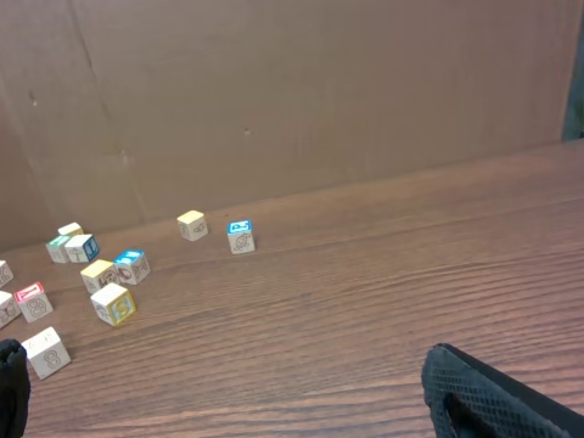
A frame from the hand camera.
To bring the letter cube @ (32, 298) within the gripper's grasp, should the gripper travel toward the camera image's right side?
no
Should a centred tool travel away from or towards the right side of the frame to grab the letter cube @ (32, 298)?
away from
